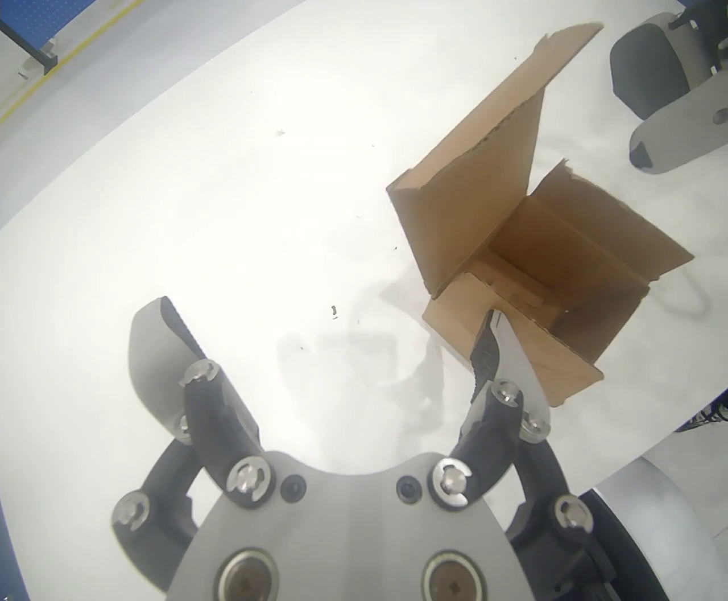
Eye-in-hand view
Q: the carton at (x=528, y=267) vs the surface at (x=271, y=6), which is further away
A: the surface at (x=271, y=6)
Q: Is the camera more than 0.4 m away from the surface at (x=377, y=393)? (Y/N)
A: N
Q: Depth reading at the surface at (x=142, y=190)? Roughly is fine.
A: 0.32 m
